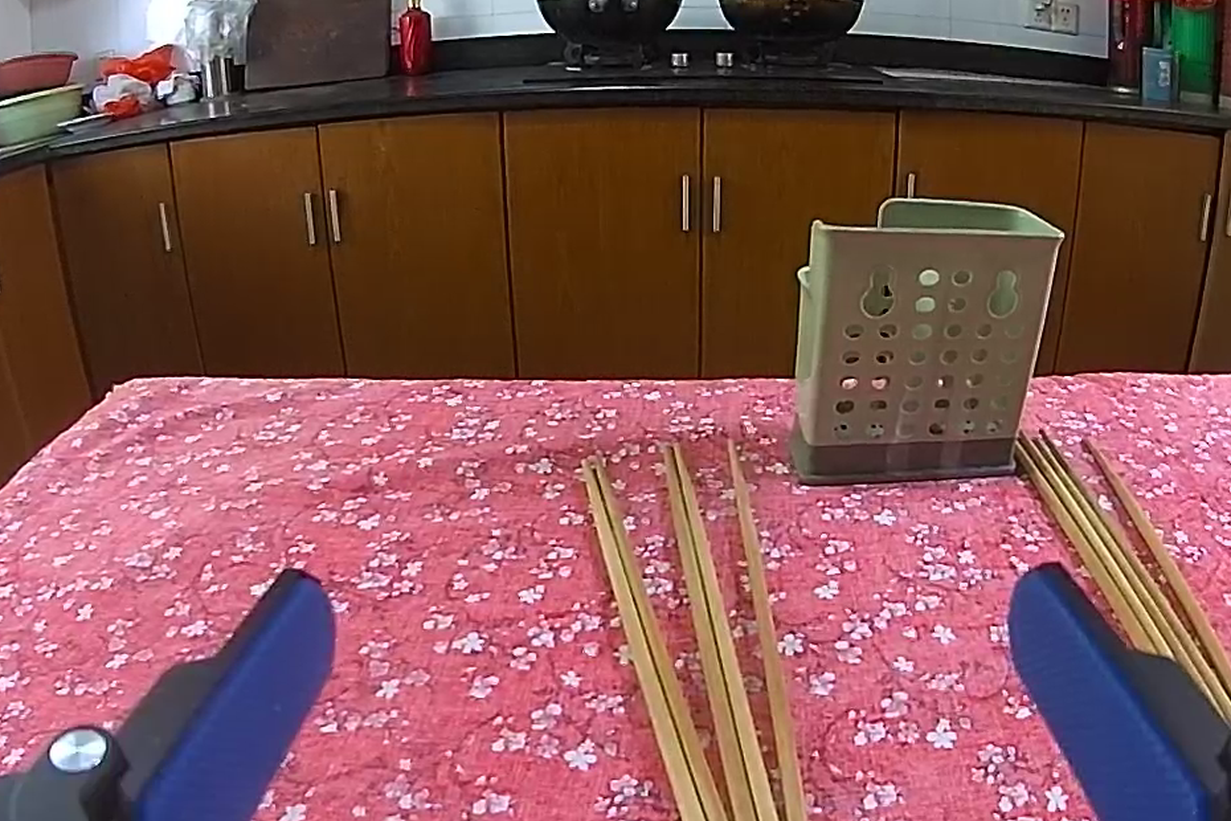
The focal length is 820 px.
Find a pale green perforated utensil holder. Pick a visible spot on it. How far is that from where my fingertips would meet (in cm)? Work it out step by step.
Where the fingertips would meet: pixel (675, 564), depth ≈ 13.1 cm
Pale green perforated utensil holder: pixel (924, 343), depth ≈ 37.9 cm
Ahead = object depth − fingertip depth = 37.9 − 13.1 = 24.8 cm
Right of the fingertips ≈ 11.9 cm
Down from the fingertips ≈ -3.9 cm
Total distance = √(ahead² + right² + down²) = √(24.8² + 11.9² + (-3.9)²) = 27.8 cm
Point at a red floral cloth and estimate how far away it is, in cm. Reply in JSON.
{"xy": [418, 495], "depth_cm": 38.8}
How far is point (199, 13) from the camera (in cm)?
164.7
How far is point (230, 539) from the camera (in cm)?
34.1
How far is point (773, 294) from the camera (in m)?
1.516
